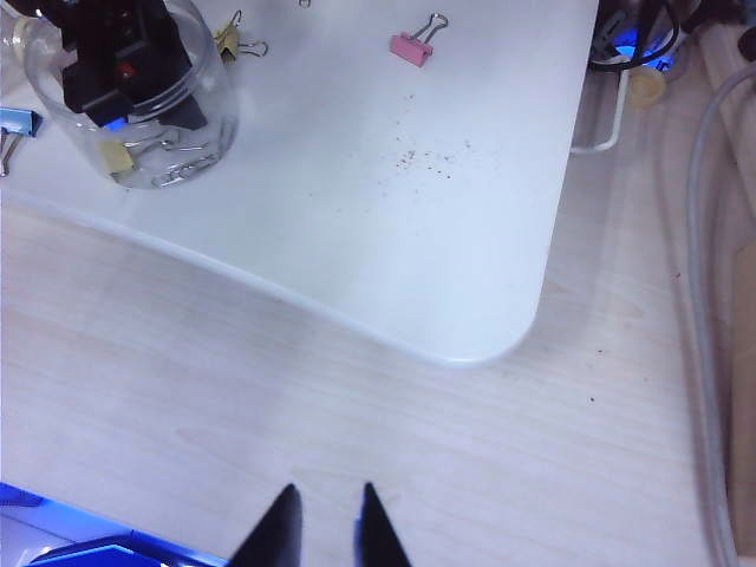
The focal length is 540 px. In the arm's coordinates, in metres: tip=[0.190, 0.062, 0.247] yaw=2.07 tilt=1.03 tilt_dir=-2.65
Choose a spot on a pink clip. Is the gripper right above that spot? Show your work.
Pink clip: at (414, 45)
Spot straight below the gripper: (362, 538)
Gap right in the image ≈ 0.024 m
Gap up in the image ≈ 0.303 m
Image right, in the arm's axes = (cos(yaw), sin(yaw)) = (cos(2.07), sin(2.07)) = (-0.479, 0.878)
Image up, in the arm's axes = (-sin(yaw), cos(yaw)) = (-0.878, -0.479)
Move = gap right × image right + gap up × image up = 0.024 × (-0.479, 0.878) + 0.303 × (-0.878, -0.479) = (-0.278, -0.124) m
Target = tip + move = (0.190, 0.062) + (-0.278, -0.124) = (-0.088, -0.062) m
Length of the move = √((-0.278)² + (-0.124)²) = 0.304 m
Lined up (within 0.02 m)? 0.304 ≥ 0.02, so no
